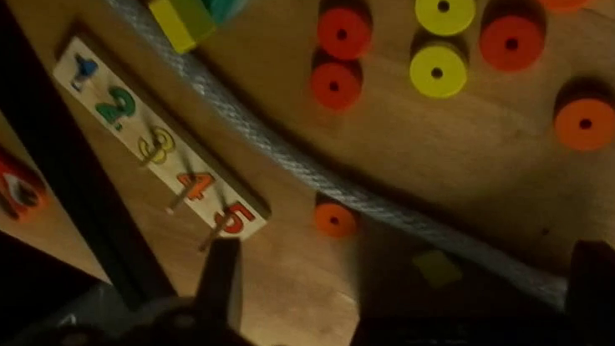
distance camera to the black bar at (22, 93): 0.535 metres.
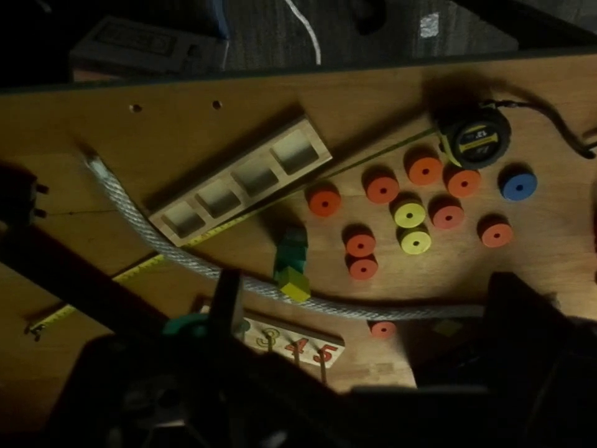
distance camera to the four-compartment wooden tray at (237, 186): 0.497 metres.
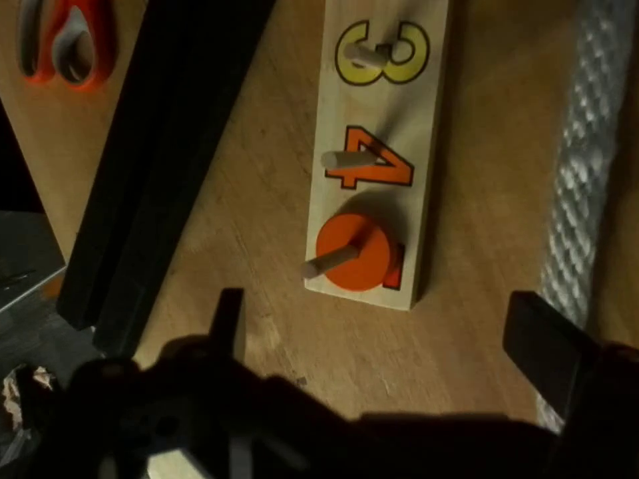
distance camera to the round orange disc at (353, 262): 0.220 metres.
